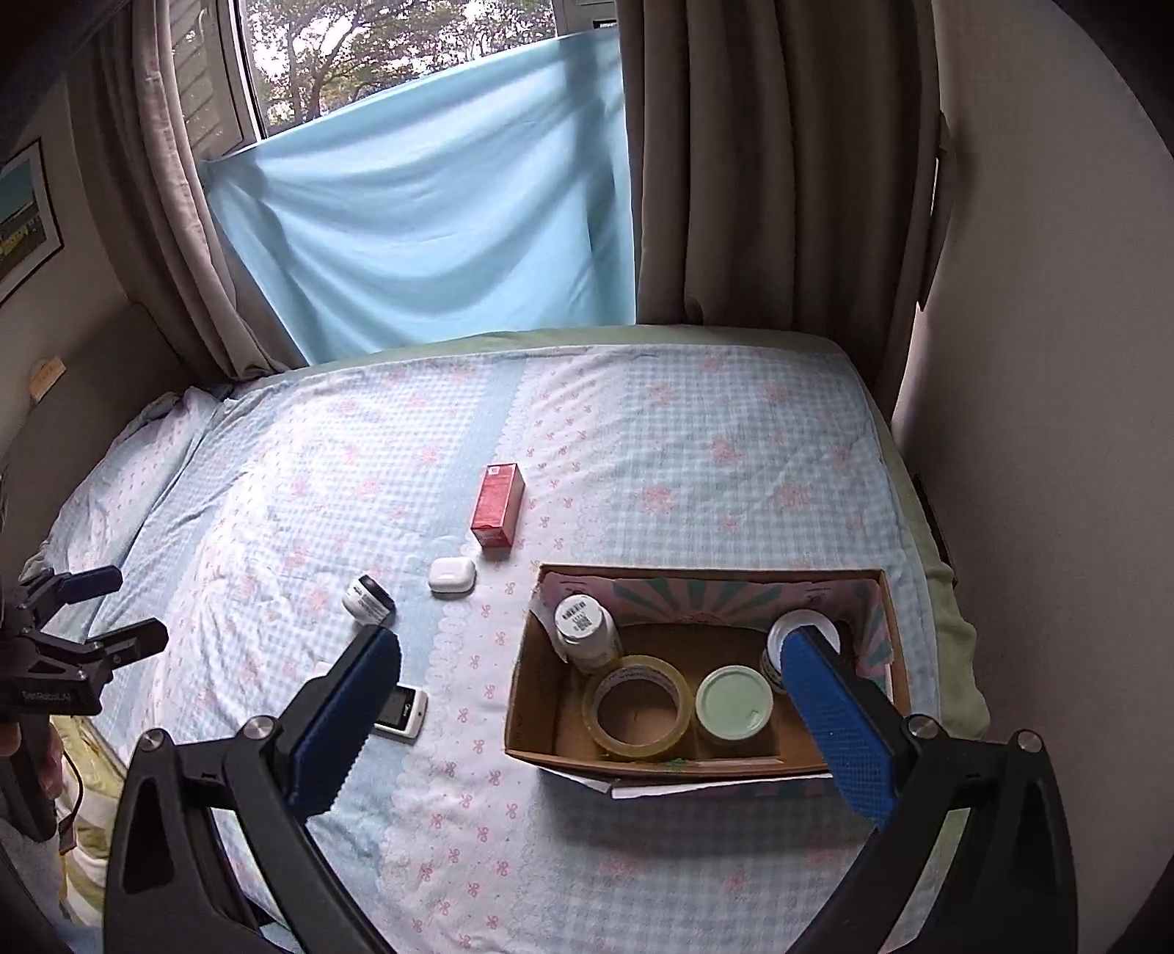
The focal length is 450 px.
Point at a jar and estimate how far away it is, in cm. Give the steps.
Pixel: (588, 634)
Opposite edges: (560, 643), (614, 622)
Size in pixels = √((614 − 560)² + (643 − 622)²) = 58 px
Real size ≈ 4.7 cm
Distance = focal length × real size ÷ size in pixels = 450 × 4.7 ÷ 58 = 36.5 cm
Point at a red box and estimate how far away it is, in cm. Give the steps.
Pixel: (499, 501)
Opposite edges: (489, 547), (506, 463)
Size in pixels = √((506 − 489)² + (547 − 463)²) = 86 px
Real size ≈ 11.1 cm
Distance = focal length × real size ÷ size in pixels = 450 × 11.1 ÷ 86 = 58.1 cm
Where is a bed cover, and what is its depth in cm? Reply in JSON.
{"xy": [682, 445], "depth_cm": 60.0}
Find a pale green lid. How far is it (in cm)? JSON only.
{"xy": [735, 700], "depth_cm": 34.7}
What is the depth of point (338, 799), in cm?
34.8
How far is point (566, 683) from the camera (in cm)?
41.7
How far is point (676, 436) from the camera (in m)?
0.61
